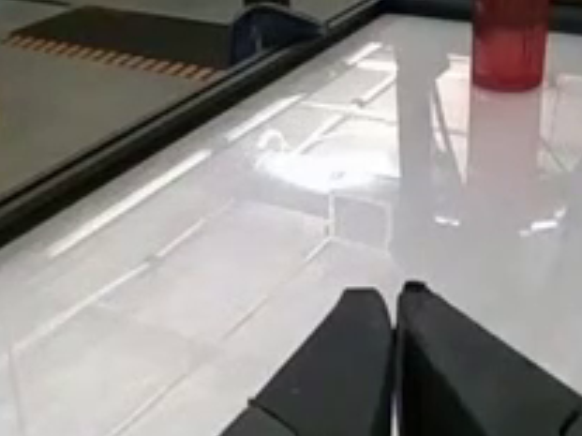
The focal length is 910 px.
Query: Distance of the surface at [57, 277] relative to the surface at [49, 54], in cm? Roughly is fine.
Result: 308
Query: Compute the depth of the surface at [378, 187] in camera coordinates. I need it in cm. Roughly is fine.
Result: 51
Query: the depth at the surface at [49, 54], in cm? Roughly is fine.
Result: 336
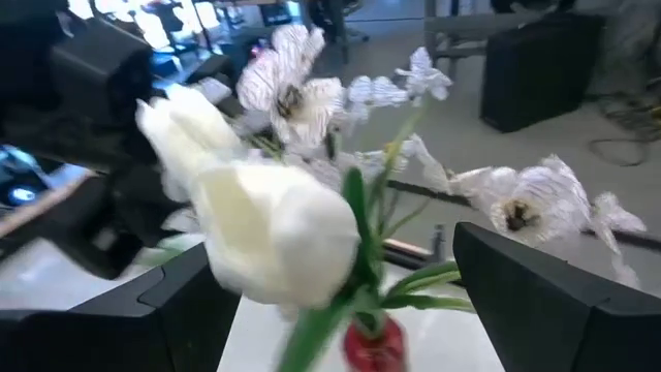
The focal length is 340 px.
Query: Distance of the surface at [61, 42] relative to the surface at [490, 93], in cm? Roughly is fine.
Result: 229
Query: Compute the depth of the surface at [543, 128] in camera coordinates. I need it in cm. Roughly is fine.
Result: 206
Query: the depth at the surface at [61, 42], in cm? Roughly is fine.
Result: 21
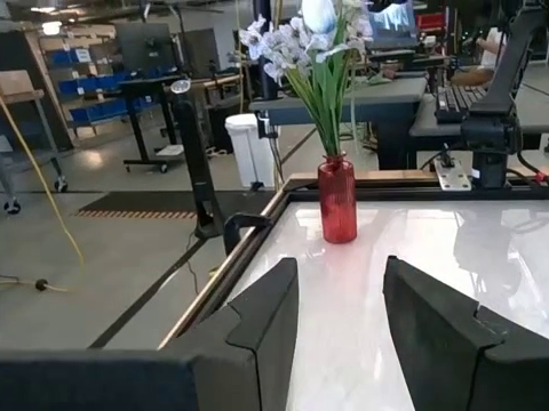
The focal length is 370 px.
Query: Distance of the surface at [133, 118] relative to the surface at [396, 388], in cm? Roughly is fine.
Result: 429
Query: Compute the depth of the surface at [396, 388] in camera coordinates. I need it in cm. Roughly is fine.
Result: 30
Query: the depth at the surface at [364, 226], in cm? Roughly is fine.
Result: 58
